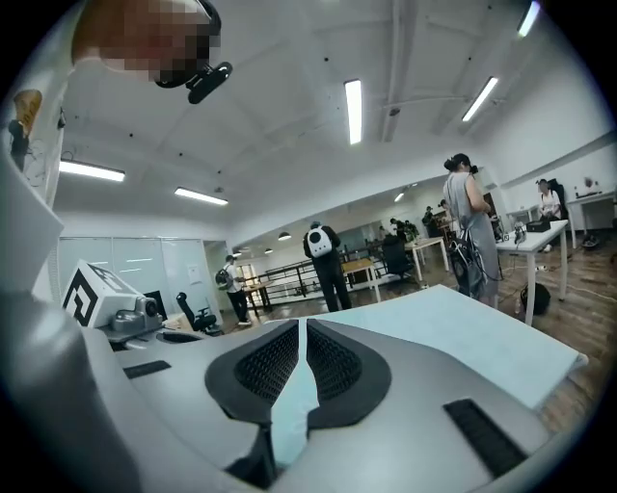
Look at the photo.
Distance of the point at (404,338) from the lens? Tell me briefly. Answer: I'd say 0.41 m.
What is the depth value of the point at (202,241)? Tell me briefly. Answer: About 2.92 m.
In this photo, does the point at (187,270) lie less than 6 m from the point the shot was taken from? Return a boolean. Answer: true
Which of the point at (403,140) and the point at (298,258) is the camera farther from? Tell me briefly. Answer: The point at (298,258) sits farther back.
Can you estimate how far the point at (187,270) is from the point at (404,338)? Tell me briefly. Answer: 3.41 m
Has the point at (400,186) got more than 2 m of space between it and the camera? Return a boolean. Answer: true
